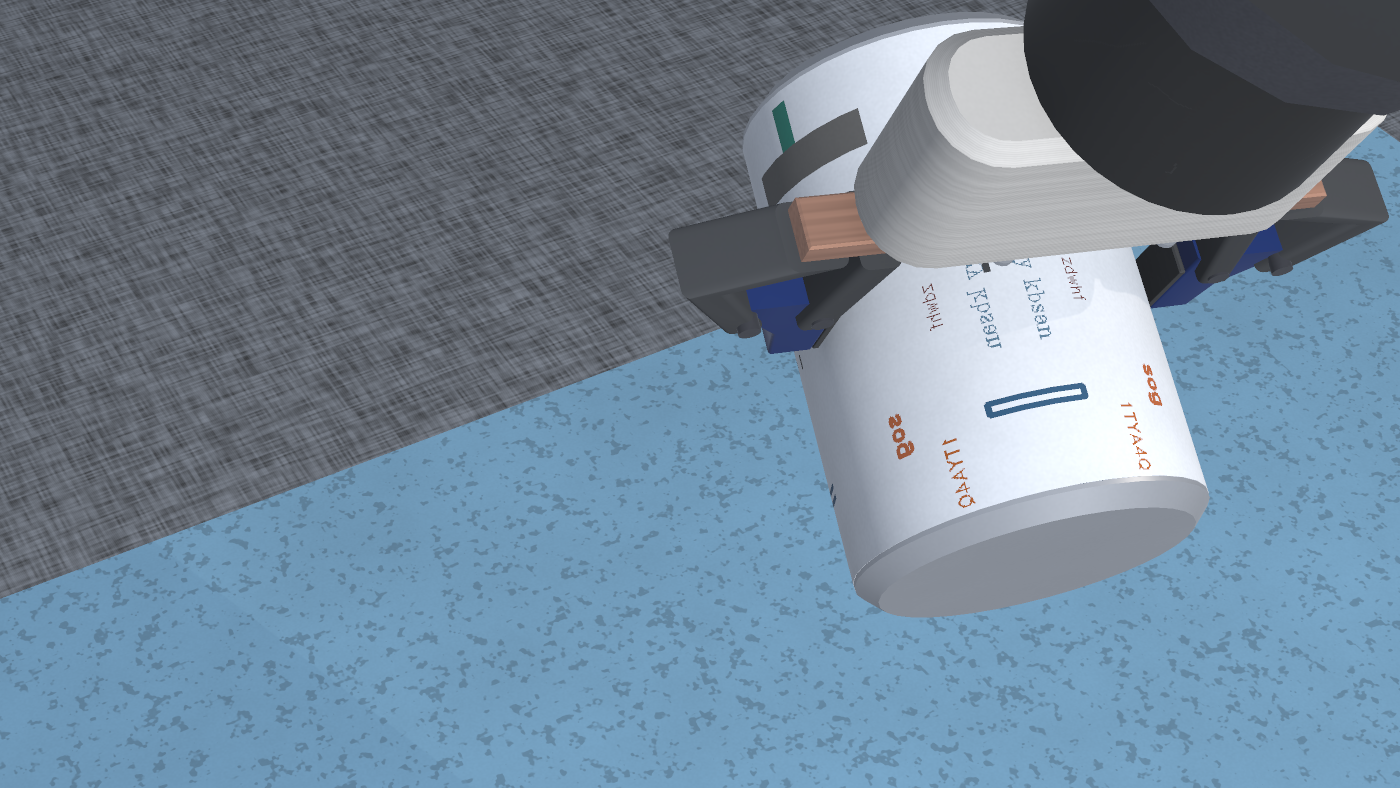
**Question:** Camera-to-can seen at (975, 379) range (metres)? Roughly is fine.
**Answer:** 0.42

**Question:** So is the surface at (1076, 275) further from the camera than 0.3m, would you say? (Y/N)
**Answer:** Y

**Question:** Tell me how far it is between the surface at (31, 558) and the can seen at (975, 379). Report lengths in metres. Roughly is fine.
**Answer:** 1.37

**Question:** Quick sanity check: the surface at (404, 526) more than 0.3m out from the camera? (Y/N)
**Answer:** Y

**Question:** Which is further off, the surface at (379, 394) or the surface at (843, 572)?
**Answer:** surface at (379, 394)

